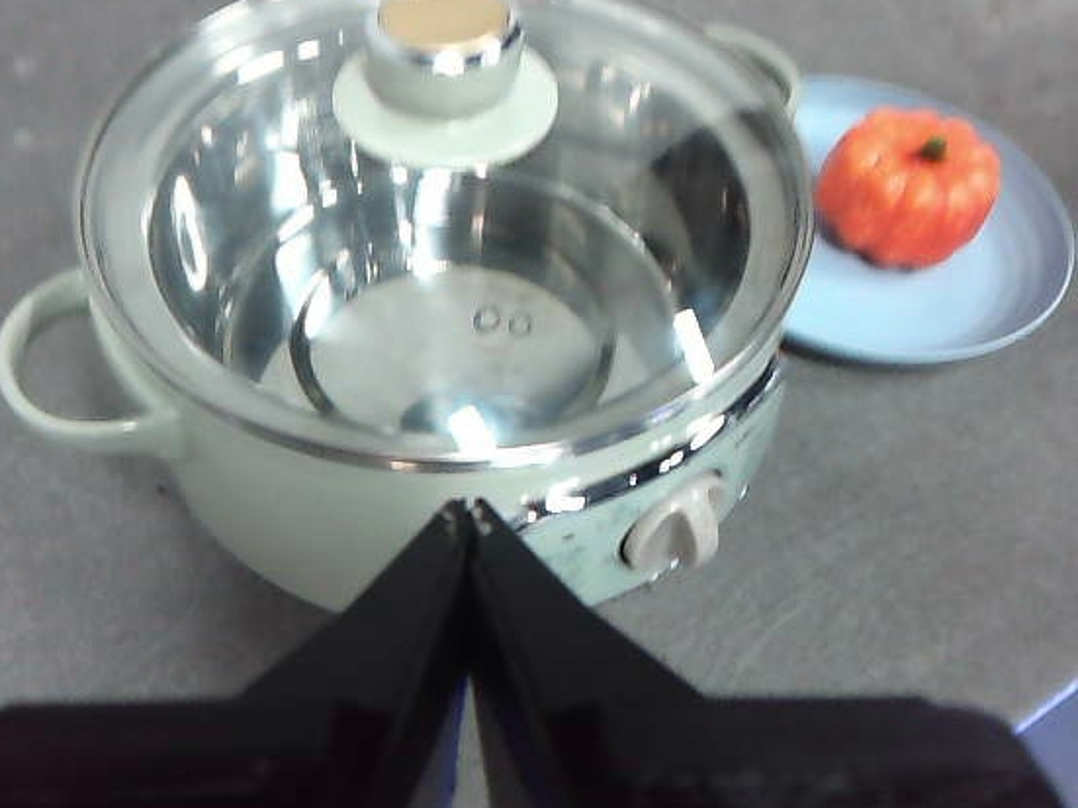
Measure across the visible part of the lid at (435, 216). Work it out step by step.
Real span ≈ 23.4 cm
Opposite edges: (89, 160), (796, 275)
Apparent span = sqrt((796 - 89)^2 + (275 - 160)^2) = 716 px
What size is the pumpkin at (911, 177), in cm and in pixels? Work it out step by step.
Real span ≈ 7.6 cm
Opposite edges: (871, 258), (942, 117)
Apparent span = sqrt((942 - 871)^2 + (258 - 117)^2) = 158 px
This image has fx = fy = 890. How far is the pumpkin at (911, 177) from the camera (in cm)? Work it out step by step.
Distance = focal length * real span / apparent span = 890 * 7.6 / 158 = 42.8 cm
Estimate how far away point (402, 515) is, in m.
0.246
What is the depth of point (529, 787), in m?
0.082
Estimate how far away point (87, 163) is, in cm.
30.0
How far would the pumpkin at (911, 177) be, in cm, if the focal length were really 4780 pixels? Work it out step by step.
Distance = focal length * real span / apparent span = 4780 * 7.6 / 158 = 229.9 cm
